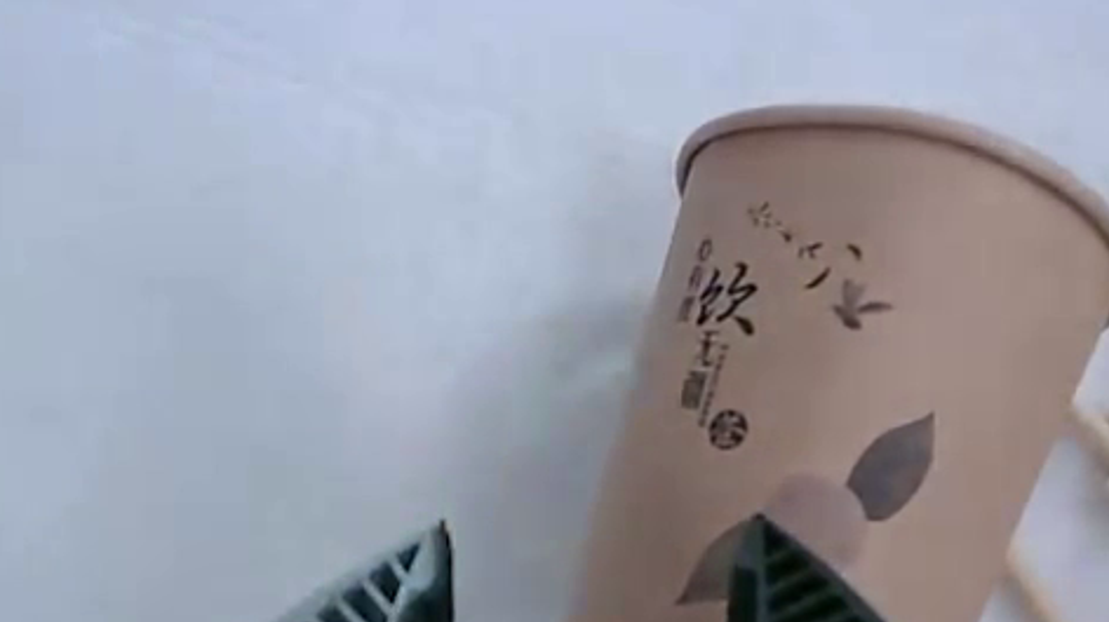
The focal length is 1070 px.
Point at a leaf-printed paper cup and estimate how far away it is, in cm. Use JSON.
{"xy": [891, 287], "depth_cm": 14.0}
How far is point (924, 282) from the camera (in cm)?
13.9
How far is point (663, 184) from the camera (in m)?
0.21
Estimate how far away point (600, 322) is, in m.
0.20
